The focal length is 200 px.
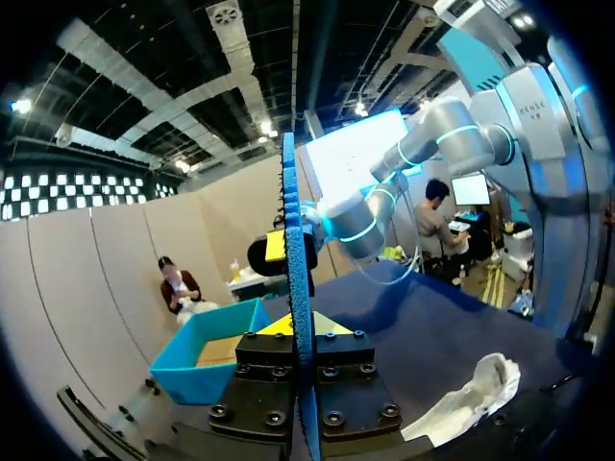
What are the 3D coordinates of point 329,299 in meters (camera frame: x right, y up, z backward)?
(0.101, -0.275, -0.842)

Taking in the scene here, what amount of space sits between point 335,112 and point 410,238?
5093 mm

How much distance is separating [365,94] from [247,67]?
140.54 inches

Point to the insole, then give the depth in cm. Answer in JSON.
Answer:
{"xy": [296, 289], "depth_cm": 7.9}

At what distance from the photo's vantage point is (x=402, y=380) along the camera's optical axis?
0.31 m

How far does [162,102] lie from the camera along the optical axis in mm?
2800

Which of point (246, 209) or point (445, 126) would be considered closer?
point (445, 126)

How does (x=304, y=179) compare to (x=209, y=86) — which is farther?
(x=209, y=86)

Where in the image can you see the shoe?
(471, 396)

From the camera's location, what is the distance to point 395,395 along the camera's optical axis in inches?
11.18

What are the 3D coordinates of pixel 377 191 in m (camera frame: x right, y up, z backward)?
(0.230, 0.141, -0.615)

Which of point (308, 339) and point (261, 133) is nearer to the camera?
point (308, 339)

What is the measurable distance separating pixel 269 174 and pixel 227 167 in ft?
15.04

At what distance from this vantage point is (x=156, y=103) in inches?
106.82

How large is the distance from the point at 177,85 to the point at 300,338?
500.6cm

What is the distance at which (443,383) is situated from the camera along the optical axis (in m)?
0.25

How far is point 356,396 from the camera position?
0.171 feet

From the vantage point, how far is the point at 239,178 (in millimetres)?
2399

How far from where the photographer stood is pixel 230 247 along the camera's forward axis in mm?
2587
